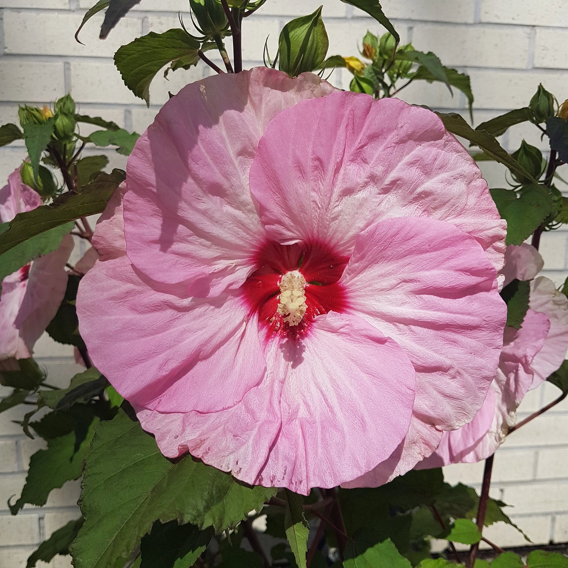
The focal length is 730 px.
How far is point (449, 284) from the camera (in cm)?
37.7
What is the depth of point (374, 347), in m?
0.393
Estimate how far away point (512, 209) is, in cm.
48.6
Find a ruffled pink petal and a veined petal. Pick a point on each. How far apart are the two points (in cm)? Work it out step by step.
Ruffled pink petal: at (306, 412), depth ≈ 39.2 cm
Veined petal: at (368, 173), depth ≈ 37.5 cm
Gap in the image plane ≈ 13.0 cm
Depth gap = 39.2 − 37.5 = 1.7 cm
Straight-line distance = √(gap in the image plane² + depth gap²) = √(13.0² + 1.7²) = 13.1 cm
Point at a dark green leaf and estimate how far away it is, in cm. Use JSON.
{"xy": [481, 141], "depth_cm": 40.4}
